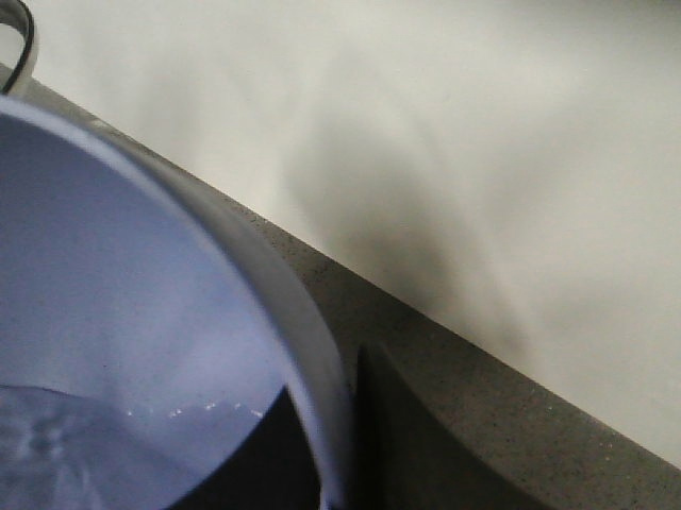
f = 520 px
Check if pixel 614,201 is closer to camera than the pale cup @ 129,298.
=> no
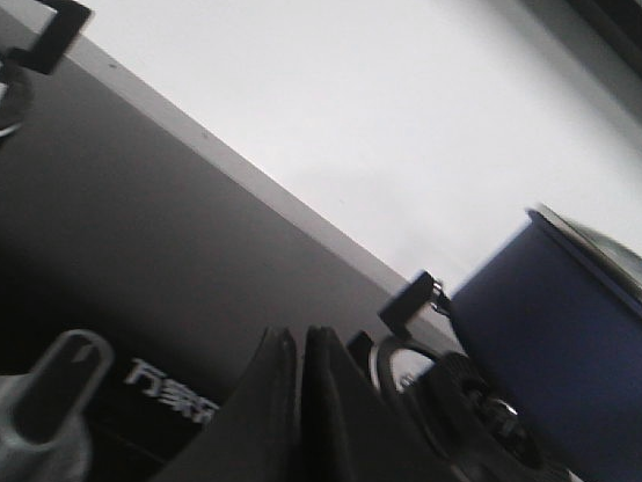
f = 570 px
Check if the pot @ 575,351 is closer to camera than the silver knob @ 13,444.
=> no
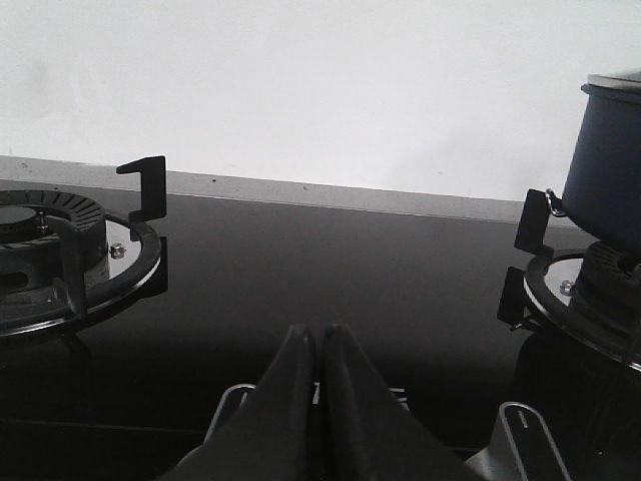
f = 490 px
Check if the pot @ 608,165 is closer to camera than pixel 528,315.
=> yes
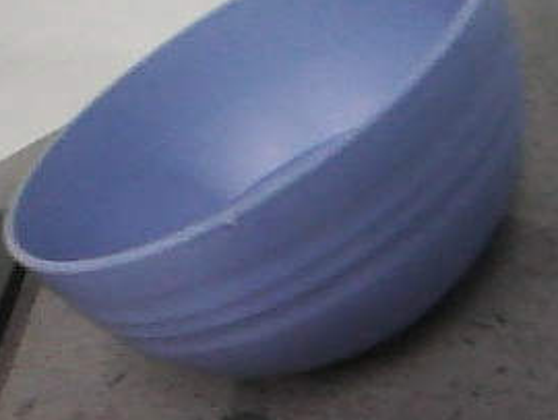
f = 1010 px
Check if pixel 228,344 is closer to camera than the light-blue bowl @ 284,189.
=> no
